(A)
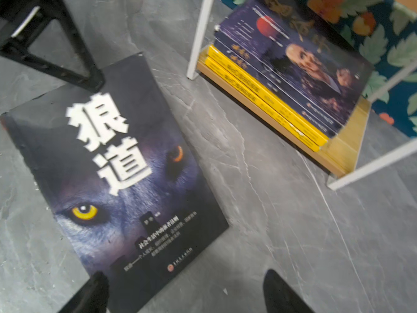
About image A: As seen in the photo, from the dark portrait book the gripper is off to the right.
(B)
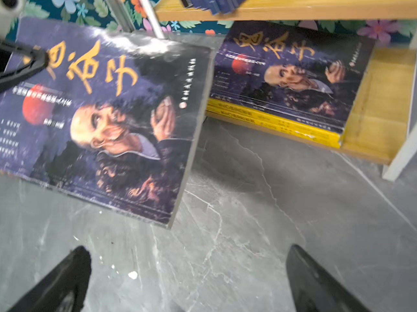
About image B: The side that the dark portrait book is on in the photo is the left.
